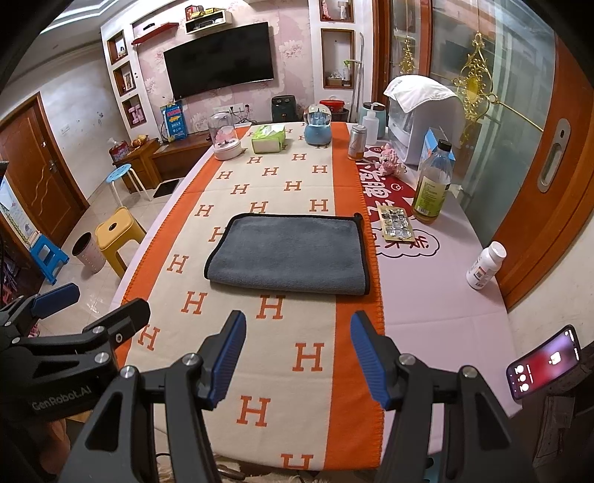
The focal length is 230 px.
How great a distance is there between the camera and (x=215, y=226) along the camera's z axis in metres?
0.515

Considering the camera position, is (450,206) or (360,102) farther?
(360,102)

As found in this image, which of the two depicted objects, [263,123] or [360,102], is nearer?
[360,102]

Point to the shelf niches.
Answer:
(127, 79)

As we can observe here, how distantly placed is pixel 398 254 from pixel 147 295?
530 mm

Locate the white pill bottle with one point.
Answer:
(484,266)

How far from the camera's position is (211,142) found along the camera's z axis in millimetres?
1846

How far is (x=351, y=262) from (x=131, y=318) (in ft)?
1.159

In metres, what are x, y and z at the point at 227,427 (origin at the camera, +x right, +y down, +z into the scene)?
(-0.103, 0.249, 0.251)

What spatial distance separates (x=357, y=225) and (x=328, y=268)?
0.120m

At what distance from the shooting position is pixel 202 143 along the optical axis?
1.861 meters

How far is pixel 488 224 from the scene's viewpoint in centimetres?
51.5

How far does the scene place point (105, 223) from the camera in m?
1.096

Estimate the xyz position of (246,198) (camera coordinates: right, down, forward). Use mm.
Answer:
(-136, -151, 572)

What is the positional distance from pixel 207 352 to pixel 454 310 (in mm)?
420

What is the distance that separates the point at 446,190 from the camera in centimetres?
40.1

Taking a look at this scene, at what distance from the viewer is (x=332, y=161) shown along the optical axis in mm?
671

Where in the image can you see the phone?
[544,362]

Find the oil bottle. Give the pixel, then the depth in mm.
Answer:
(432, 185), 403 mm

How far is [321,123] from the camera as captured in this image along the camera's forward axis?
0.698 m
